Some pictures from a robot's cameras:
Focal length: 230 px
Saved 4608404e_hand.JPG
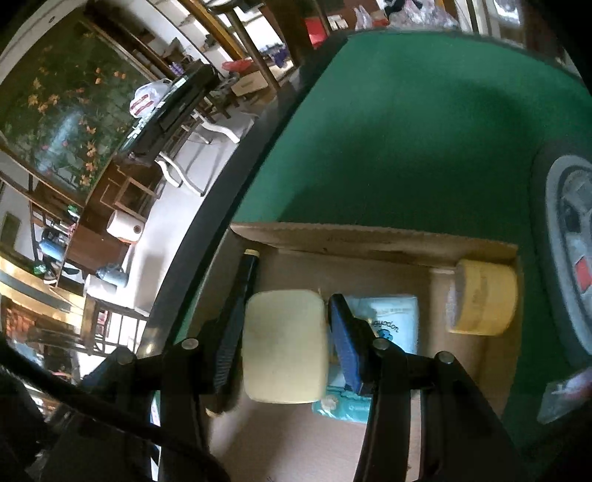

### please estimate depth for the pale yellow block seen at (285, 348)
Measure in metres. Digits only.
0.111

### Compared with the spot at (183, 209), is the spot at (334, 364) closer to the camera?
Yes.

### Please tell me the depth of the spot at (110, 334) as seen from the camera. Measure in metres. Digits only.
1.526

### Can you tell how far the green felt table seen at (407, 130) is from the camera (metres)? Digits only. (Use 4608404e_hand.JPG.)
0.178

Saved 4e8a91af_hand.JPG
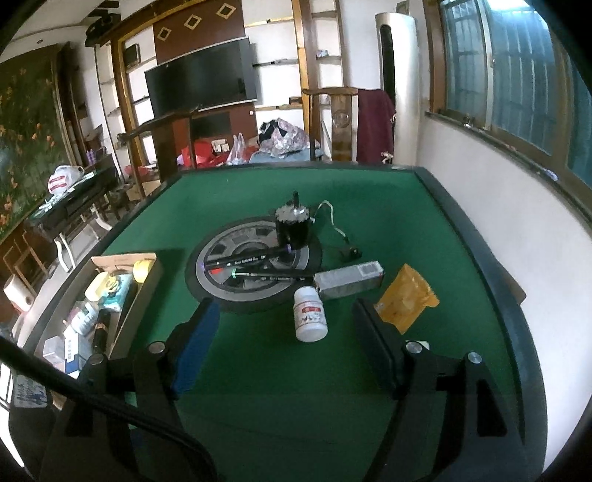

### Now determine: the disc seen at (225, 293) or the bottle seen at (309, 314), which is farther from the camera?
disc

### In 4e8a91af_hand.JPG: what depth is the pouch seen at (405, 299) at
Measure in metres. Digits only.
0.207

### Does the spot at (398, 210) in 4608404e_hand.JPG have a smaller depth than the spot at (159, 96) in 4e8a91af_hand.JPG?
Yes.

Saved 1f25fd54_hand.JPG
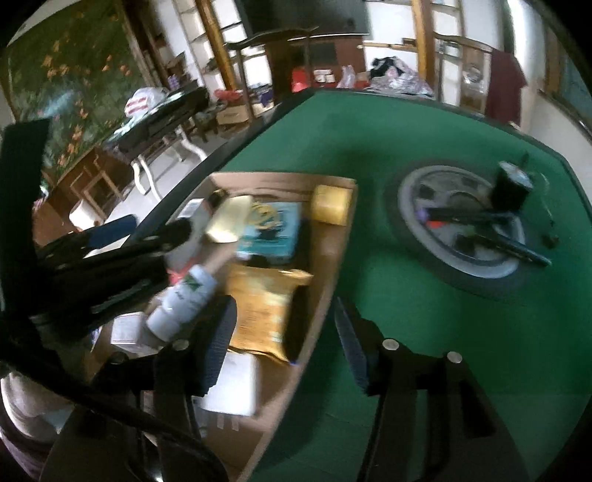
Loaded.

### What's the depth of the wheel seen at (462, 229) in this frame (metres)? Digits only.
0.197

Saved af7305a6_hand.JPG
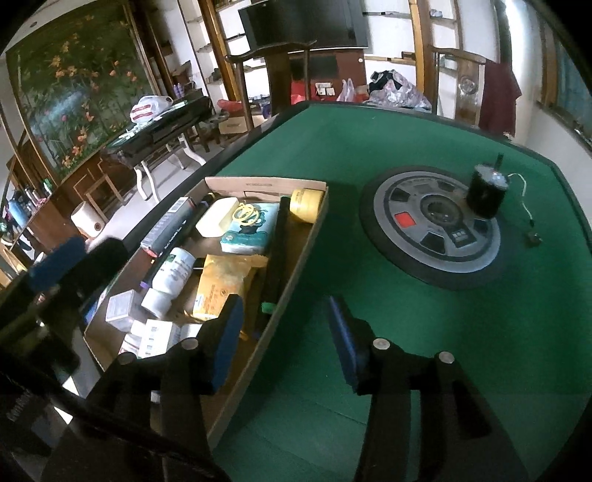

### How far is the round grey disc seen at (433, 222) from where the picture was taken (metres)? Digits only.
0.228

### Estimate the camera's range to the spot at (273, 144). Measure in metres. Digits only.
0.443

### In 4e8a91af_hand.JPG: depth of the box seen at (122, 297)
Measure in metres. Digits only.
0.289

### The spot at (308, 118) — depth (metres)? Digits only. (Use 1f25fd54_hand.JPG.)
0.439

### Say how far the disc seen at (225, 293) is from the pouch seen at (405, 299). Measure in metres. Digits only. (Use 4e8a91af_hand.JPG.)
0.232

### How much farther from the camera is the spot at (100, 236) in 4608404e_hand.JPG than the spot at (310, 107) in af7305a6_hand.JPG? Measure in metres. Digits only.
1.284

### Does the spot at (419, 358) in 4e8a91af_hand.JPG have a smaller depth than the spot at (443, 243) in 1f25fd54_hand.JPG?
Yes.

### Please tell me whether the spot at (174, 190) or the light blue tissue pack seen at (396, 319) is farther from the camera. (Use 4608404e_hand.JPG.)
spot at (174, 190)

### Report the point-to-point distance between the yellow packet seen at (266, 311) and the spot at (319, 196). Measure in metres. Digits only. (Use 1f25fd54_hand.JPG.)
0.121

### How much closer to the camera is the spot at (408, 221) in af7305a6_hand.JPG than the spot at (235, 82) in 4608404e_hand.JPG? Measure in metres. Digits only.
1.004

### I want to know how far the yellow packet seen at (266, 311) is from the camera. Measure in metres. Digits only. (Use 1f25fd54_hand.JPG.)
0.159

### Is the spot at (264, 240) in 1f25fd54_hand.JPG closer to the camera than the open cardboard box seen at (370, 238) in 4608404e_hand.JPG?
No.

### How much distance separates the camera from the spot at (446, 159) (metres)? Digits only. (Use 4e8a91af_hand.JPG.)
1.258

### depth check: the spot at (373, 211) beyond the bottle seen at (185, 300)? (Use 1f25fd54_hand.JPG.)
Yes.

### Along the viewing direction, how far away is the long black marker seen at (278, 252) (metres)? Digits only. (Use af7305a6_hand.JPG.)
0.211

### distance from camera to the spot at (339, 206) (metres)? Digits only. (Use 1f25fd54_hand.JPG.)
0.212

